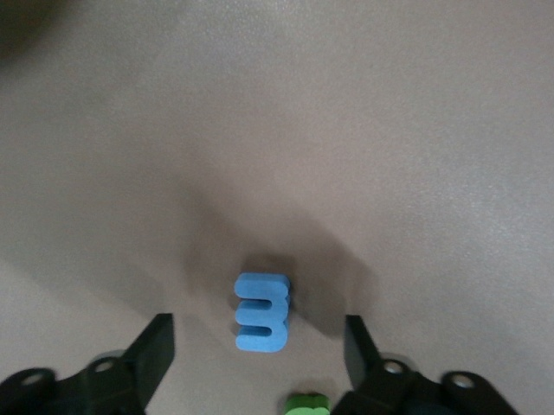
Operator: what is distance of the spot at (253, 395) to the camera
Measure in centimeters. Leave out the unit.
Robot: 17.0
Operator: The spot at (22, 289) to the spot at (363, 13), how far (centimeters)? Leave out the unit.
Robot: 20.0
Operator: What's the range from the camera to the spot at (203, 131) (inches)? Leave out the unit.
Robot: 5.5
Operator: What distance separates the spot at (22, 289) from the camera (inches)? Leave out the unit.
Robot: 6.5
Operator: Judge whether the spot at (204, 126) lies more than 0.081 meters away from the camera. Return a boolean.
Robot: true
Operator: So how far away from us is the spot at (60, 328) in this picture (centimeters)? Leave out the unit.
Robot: 17.0
